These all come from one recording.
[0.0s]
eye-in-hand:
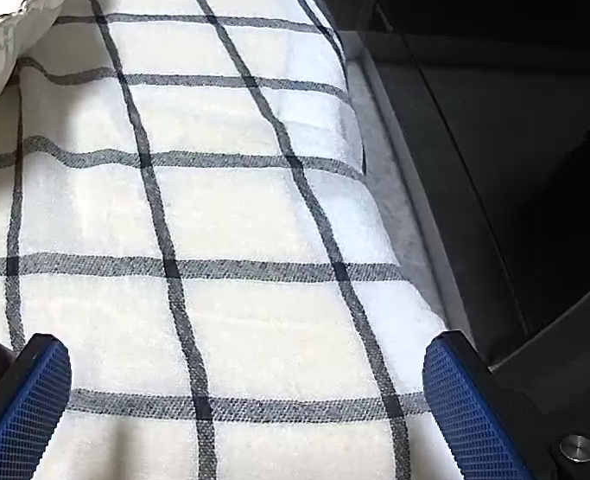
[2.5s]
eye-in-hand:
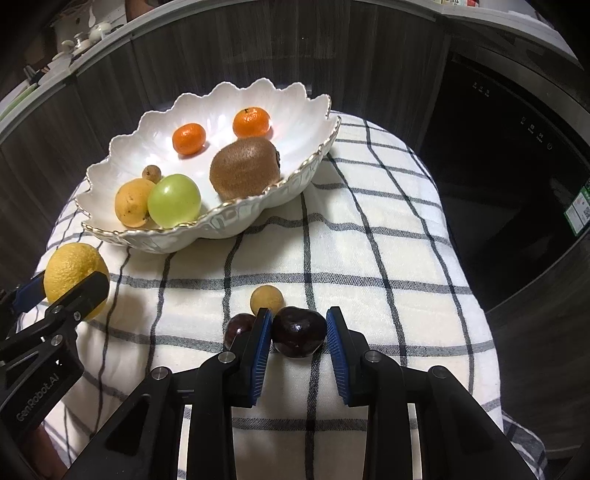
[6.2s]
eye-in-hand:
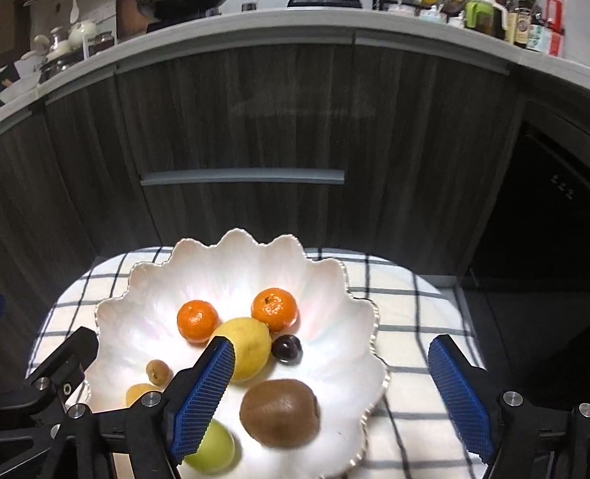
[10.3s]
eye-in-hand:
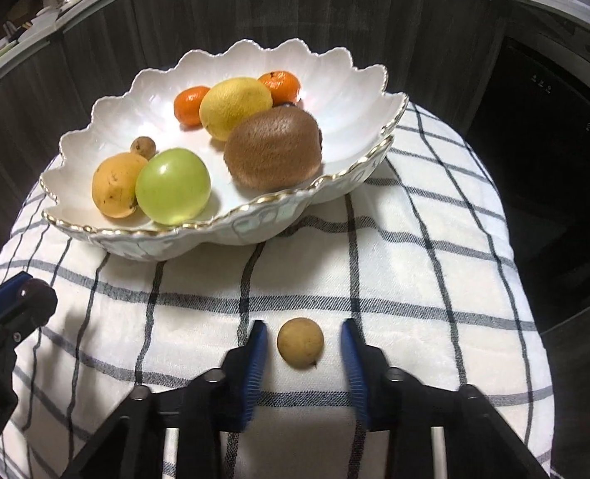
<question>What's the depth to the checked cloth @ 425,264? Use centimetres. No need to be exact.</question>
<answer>15 cm</answer>
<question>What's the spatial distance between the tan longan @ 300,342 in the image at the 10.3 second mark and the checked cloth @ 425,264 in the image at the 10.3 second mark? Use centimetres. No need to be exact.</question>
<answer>10 cm</answer>
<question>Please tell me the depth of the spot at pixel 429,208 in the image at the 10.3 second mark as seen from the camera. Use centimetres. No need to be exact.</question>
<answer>18 cm</answer>
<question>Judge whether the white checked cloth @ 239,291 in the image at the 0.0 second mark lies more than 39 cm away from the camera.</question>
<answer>no</answer>
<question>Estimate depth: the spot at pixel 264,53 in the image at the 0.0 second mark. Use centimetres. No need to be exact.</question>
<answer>26 cm</answer>
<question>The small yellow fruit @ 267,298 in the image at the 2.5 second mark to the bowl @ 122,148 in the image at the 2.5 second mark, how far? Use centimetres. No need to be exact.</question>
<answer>28 cm</answer>
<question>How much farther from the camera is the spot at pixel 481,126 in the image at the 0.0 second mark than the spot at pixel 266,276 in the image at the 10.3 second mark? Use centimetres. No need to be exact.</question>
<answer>44 cm</answer>
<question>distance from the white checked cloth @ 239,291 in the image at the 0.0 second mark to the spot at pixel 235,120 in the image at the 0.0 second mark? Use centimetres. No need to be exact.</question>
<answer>8 cm</answer>
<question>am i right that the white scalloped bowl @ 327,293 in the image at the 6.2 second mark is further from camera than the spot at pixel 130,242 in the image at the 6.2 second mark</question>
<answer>no</answer>
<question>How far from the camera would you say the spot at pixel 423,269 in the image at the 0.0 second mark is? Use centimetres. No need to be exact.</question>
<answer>77 cm</answer>
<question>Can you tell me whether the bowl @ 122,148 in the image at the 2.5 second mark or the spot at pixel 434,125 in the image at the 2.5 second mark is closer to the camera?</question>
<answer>the bowl @ 122,148 in the image at the 2.5 second mark</answer>
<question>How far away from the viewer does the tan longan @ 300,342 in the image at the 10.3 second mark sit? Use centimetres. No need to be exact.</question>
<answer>11 cm</answer>
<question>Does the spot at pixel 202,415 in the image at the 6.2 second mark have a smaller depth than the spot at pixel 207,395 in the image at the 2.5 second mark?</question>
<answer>no</answer>
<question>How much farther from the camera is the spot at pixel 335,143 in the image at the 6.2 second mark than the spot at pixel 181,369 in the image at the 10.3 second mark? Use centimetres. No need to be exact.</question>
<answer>53 cm</answer>
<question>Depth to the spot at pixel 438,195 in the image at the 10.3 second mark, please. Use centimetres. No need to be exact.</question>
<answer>18 cm</answer>
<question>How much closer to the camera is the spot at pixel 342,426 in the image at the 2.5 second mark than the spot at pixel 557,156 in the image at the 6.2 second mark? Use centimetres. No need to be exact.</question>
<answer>25 cm</answer>
